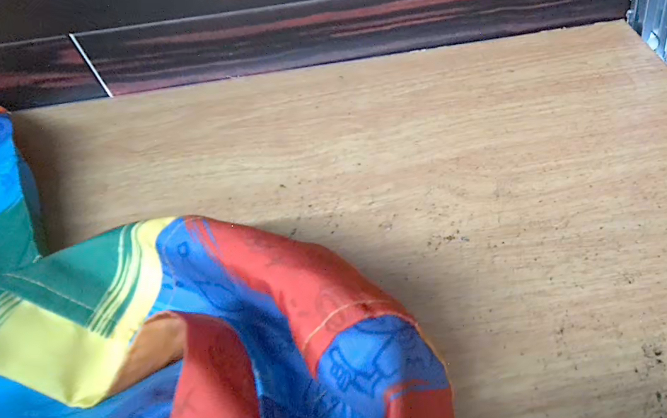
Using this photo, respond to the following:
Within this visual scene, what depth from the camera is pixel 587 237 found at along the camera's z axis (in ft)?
0.74

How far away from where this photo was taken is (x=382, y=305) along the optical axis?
15.2 centimetres

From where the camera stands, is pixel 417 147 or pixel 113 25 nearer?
pixel 417 147

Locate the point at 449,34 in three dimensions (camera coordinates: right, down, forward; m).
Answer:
(0.110, -0.154, 0.430)

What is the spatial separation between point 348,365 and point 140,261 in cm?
12.4

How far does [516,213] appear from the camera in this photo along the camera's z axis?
249 mm

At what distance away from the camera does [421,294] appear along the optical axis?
232 millimetres

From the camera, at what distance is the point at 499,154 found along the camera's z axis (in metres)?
0.29

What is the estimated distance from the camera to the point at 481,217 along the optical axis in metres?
0.26

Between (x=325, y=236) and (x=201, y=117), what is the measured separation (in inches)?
6.78

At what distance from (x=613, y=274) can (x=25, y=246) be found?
0.982ft

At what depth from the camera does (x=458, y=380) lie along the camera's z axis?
7.73 inches

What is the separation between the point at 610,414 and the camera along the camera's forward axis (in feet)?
0.55

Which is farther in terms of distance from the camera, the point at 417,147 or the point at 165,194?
the point at 165,194

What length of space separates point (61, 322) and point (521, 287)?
0.19 meters

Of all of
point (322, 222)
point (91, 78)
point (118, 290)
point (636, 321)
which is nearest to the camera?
point (636, 321)

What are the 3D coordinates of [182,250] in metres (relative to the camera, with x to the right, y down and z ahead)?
(-0.054, 0.015, 0.208)

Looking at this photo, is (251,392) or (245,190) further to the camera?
(245,190)

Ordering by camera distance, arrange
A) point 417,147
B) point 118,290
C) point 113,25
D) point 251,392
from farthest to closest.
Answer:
1. point 113,25
2. point 417,147
3. point 118,290
4. point 251,392

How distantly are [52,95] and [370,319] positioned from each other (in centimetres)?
44.6

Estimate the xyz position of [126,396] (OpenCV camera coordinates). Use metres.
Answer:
(-0.065, 0.059, 0.189)

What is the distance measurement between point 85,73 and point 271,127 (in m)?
0.20

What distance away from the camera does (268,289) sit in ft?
0.57
